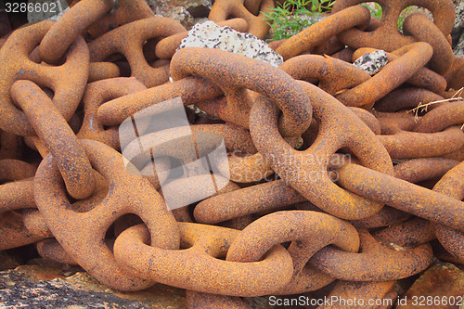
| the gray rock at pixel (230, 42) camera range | 0.972 m |
